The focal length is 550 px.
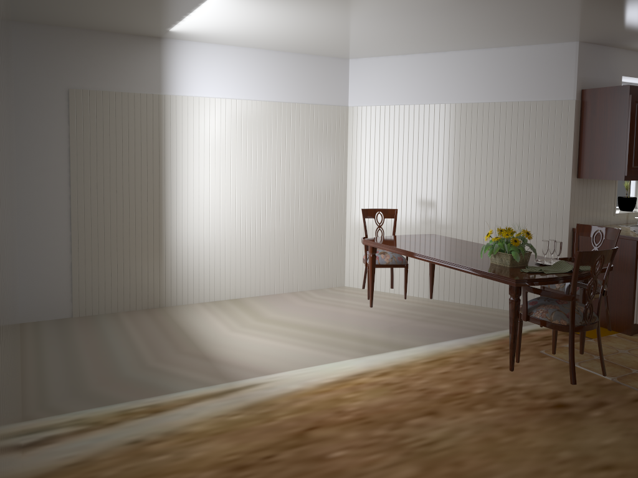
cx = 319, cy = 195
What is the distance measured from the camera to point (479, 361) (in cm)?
389

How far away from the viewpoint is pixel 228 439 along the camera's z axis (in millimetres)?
2775

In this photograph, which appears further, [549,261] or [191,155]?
[191,155]

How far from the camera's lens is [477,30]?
4.41m

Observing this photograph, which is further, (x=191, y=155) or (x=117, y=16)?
(x=191, y=155)

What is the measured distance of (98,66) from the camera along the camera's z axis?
15.4 ft

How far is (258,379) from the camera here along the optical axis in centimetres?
351

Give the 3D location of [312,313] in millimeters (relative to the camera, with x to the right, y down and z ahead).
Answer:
(-59, 1072, 4980)

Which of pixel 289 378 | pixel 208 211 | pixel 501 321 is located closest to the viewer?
pixel 289 378

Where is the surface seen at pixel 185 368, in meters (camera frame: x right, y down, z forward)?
(-0.89, 1.16, 3.66)

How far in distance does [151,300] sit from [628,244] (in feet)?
13.5

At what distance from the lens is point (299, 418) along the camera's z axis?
118 inches

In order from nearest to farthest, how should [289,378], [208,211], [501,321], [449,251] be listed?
[289,378] → [449,251] → [501,321] → [208,211]

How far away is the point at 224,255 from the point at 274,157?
3.57 feet

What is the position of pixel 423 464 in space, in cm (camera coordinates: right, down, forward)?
(49, 126, 258)

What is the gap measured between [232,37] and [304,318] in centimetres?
255

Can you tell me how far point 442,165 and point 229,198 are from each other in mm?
2107

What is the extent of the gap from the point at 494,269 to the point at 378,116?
273 cm

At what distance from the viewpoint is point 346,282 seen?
19.7 ft

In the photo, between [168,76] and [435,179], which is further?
[435,179]

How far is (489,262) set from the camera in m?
3.54

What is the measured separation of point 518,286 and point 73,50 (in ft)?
12.8

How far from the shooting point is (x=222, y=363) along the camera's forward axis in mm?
3771
